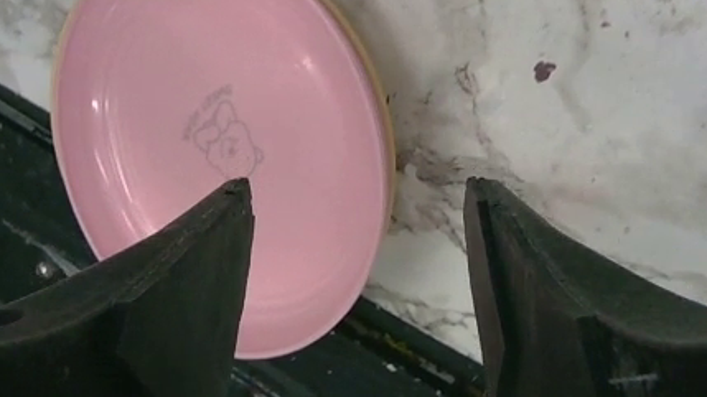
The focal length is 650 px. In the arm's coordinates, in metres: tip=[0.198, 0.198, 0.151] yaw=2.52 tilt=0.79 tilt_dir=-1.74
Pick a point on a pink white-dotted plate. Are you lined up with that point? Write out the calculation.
Pink white-dotted plate: at (208, 71)
Spot straight below the gripper: (507, 102)
Gap right in the image ≈ -0.145 m
Gap up in the image ≈ 0.010 m
Image right, in the arm's axes = (cos(yaw), sin(yaw)) = (cos(2.52), sin(2.52)) = (-0.813, 0.582)
Image up, in the arm's axes = (-sin(yaw), cos(yaw)) = (-0.582, -0.813)
Move = gap right · image right + gap up · image up = -0.145 · (-0.813, 0.582) + 0.010 · (-0.582, -0.813) = (0.112, -0.093) m
Target = tip + move = (0.198, 0.198) + (0.112, -0.093) = (0.310, 0.105) m
Length of the move = √(0.112² + (-0.093)²) = 0.146 m
Lined up (within 0.02 m)? 0.146 ≥ 0.02, so no
